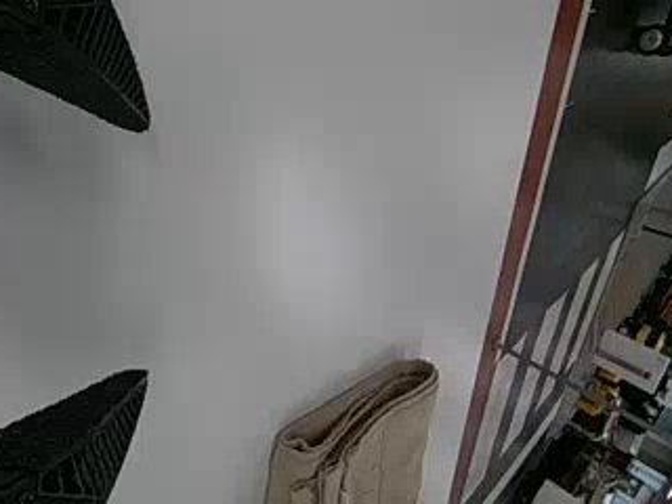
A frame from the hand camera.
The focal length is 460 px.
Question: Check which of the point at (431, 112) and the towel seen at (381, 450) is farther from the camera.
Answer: the towel seen at (381, 450)

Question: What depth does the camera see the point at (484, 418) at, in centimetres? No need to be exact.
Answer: 416 centimetres

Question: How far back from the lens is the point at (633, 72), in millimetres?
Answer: 3492 millimetres

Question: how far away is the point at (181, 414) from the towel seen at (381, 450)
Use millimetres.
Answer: 219 millimetres

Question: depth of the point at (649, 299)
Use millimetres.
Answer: 8917 millimetres

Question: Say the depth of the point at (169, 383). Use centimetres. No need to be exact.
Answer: 27 centimetres

